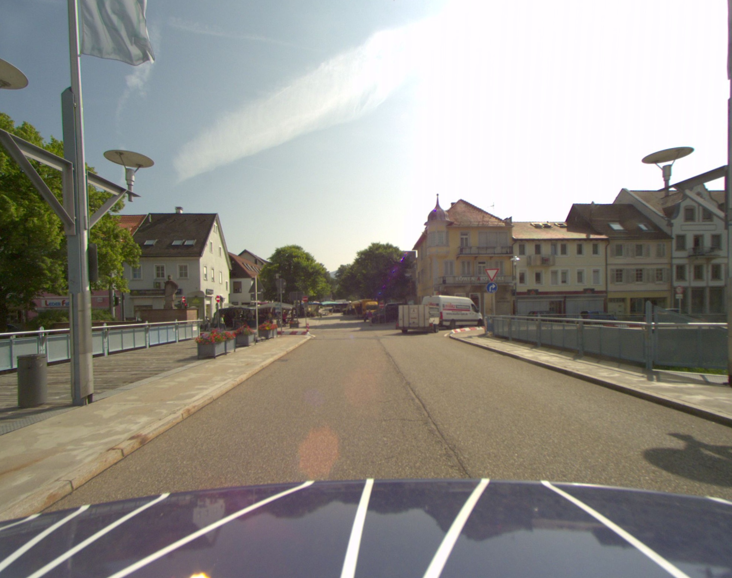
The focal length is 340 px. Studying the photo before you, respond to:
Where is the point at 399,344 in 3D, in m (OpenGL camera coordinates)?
(1.49, -2.51, -15.00)

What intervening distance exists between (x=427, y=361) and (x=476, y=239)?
29.9 m

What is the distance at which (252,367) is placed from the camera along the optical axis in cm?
946

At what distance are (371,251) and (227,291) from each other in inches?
773

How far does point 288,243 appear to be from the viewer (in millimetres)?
43962

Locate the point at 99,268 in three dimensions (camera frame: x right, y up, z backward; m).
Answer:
(-17.00, 1.23, -22.11)

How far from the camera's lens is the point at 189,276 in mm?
35078

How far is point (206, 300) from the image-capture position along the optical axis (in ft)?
120

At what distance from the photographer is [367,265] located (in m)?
43.9

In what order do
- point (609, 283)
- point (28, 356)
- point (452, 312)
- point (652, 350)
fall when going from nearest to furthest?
point (652, 350)
point (28, 356)
point (452, 312)
point (609, 283)

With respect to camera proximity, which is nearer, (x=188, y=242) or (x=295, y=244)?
(x=188, y=242)

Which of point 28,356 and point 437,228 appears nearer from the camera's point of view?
point 28,356

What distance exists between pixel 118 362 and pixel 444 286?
2991 centimetres

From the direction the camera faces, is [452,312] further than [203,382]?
Yes

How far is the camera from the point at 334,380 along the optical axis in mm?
7892

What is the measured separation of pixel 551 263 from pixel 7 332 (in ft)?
148

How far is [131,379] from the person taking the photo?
8.08 metres

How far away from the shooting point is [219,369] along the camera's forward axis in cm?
912

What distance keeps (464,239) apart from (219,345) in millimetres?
31823

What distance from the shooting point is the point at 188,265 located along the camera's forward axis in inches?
1383

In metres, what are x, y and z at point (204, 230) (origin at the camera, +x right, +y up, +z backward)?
(-17.86, 6.42, -38.56)

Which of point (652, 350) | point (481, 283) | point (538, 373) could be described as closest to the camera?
point (652, 350)

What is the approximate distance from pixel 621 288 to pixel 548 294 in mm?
8689
